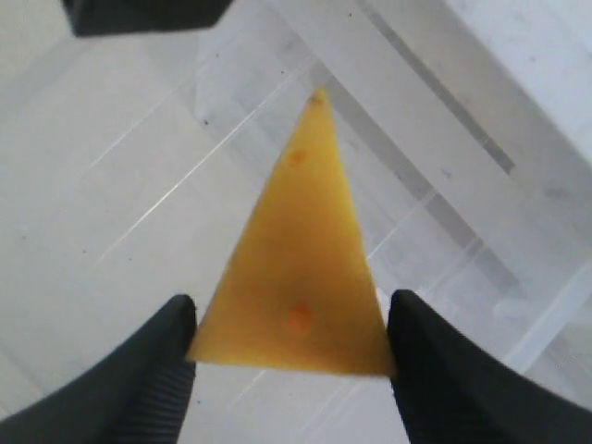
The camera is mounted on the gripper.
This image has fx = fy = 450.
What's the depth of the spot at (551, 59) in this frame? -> roughly 10 cm
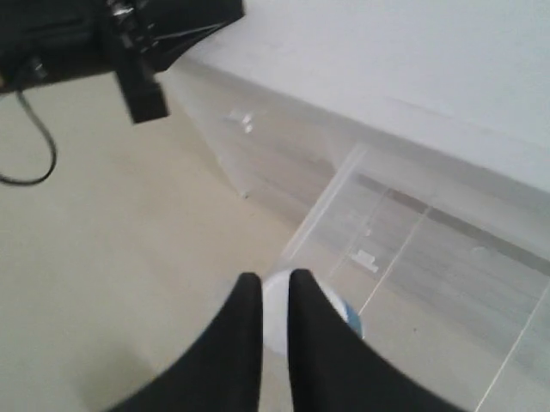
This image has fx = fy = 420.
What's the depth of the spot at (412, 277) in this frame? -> roughly 34 cm
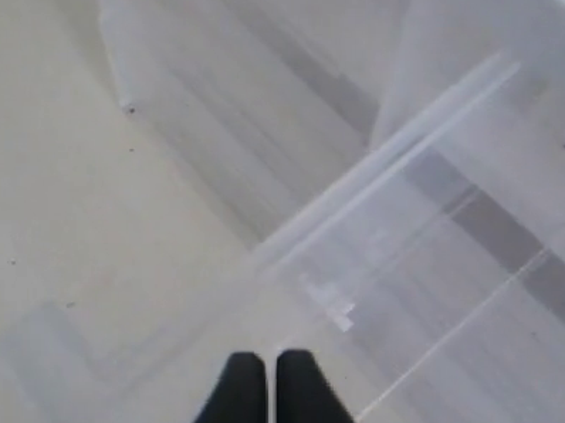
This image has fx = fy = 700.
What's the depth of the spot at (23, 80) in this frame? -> roughly 41 cm
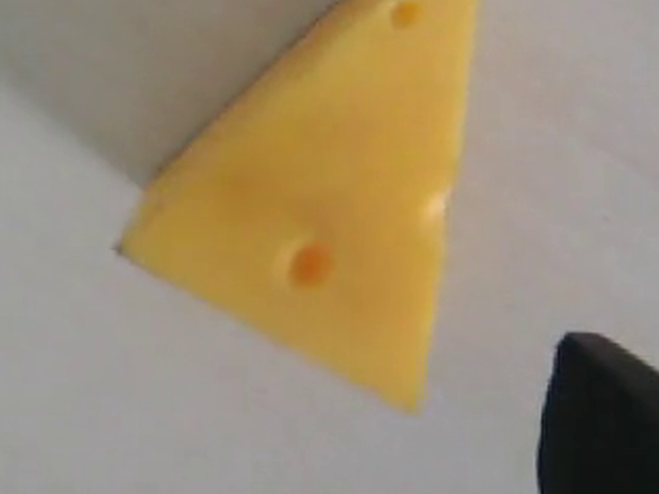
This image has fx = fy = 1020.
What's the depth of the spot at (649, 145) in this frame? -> roughly 18 cm
